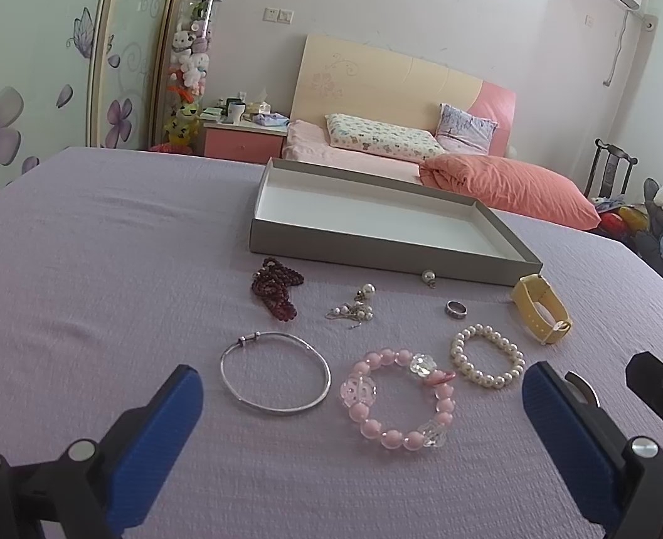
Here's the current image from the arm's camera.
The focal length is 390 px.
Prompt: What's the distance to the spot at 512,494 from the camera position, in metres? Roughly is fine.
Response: Around 0.19 m.

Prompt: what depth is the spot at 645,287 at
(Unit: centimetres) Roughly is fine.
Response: About 53 cm from the camera.

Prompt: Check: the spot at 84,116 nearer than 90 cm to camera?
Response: No

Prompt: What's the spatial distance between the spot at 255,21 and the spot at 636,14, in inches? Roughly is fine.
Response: I'd say 122 in.

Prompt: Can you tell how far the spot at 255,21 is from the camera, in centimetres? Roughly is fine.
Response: Roughly 195 cm.

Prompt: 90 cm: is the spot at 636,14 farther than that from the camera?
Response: Yes

